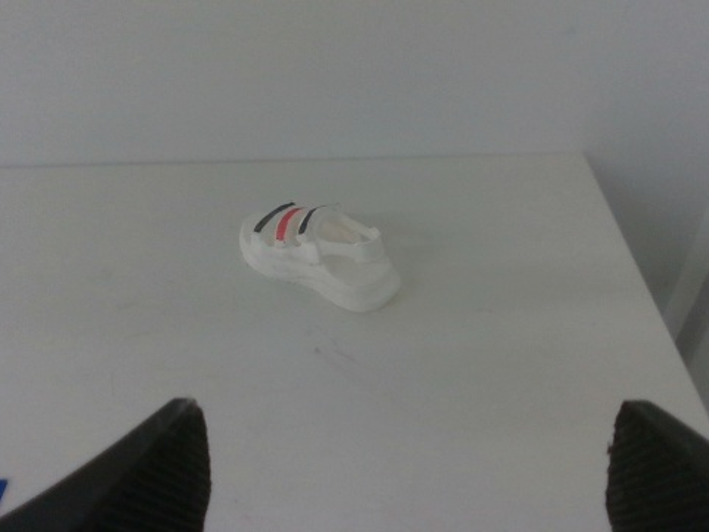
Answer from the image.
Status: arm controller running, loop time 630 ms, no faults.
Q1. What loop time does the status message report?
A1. The reported loop time is 630 ms.

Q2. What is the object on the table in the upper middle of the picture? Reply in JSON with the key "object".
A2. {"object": "shoe"}

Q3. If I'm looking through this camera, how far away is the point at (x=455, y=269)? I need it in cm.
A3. Close to 49.4cm.

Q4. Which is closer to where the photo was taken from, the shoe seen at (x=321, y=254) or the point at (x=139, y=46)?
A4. The shoe seen at (x=321, y=254).

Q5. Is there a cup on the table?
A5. No, there isn't.

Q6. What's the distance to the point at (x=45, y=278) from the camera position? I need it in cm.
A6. About 49.8cm from the camera.

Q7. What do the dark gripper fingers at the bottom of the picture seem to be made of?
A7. Black plastic or rubber

